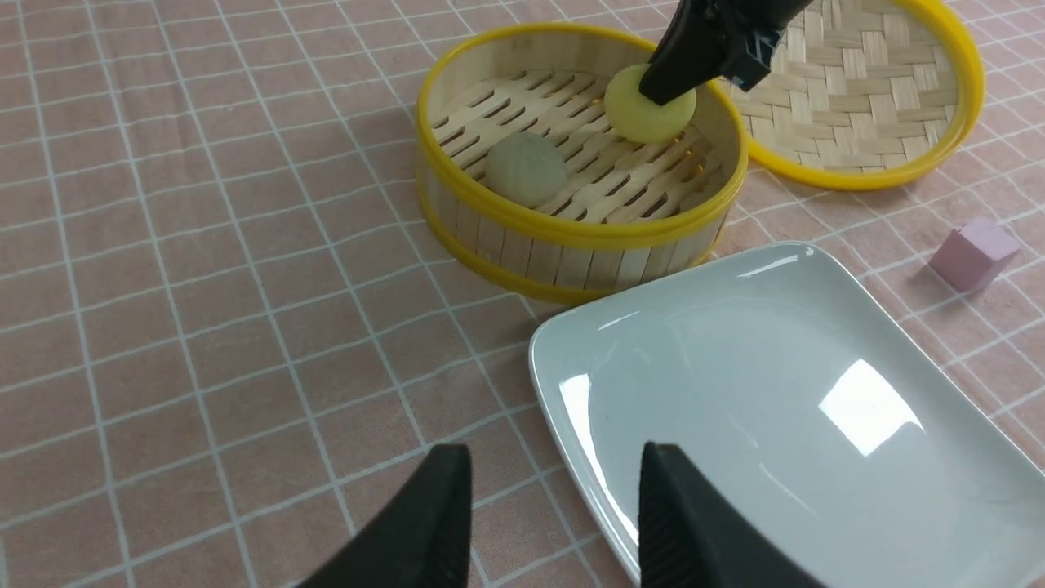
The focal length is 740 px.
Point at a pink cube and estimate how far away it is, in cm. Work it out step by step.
Location: (977, 251)
Edge pixels: (950, 234), (998, 274)
Apparent span = √((998 − 950)² + (274 − 234)²) = 62 px
Physical span ≈ 4.0 cm
Depth = focal length × physical span ÷ apparent span = 740 × 4.0 ÷ 62 = 47.7 cm
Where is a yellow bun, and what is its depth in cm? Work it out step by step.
Location: (647, 123)
Edge pixels: (607, 85), (684, 128)
Apparent span = √((684 − 607)² + (128 − 85)²) = 88 px
Physical span ≈ 5.9 cm
Depth = focal length × physical span ÷ apparent span = 740 × 5.9 ÷ 88 = 49.6 cm
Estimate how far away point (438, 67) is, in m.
0.50
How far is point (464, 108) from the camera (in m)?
0.52
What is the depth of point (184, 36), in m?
0.58
